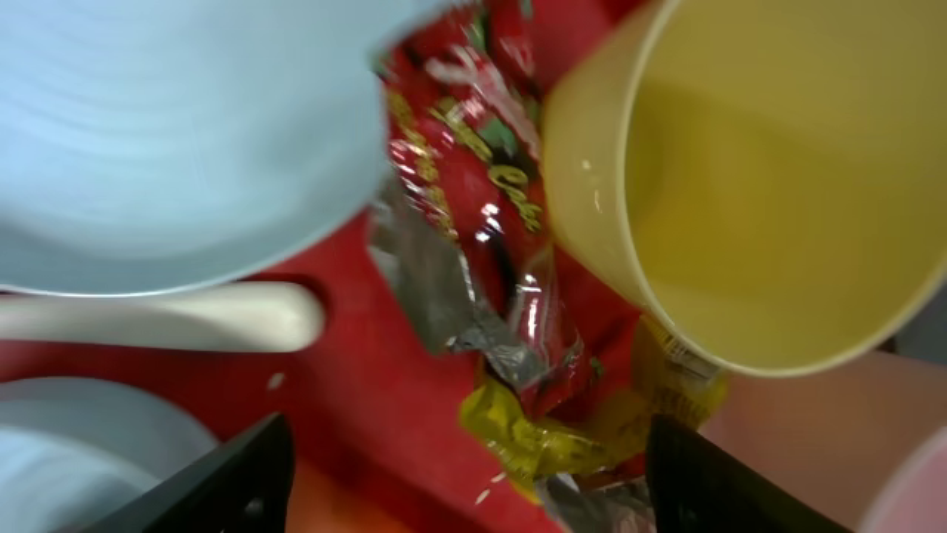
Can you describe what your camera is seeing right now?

I'm looking closely at a red surface with crumpled, shiny wrappers in the middle. A yellow cup is at the upper right, pale rounded dishes are on the left with a white handle between them, and part of something pink is at the lower right. Two dark gripper tips show at the bottom of the view.

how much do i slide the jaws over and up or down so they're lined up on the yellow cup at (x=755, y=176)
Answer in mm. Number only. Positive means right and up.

(73, 39)

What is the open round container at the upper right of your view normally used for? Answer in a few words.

Holding drinks

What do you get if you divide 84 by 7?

84 divided by 7 is 12.

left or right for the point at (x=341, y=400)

left

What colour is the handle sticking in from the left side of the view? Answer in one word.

White

